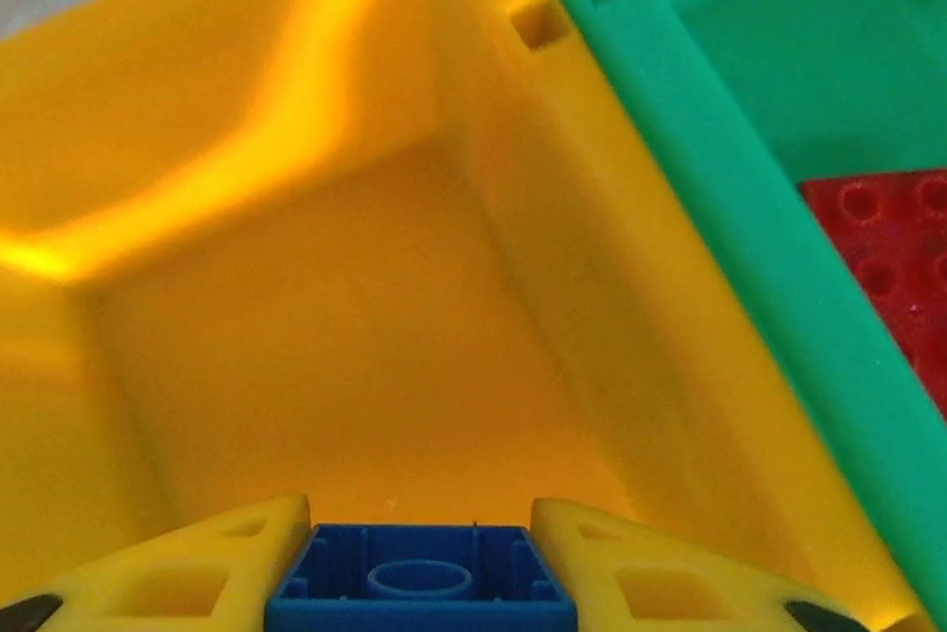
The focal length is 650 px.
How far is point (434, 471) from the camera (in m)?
0.152
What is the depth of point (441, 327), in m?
0.158
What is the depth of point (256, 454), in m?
0.155
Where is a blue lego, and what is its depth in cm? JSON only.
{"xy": [380, 604], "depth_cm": 6.6}
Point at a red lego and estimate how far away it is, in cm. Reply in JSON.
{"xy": [890, 220], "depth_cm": 13.4}
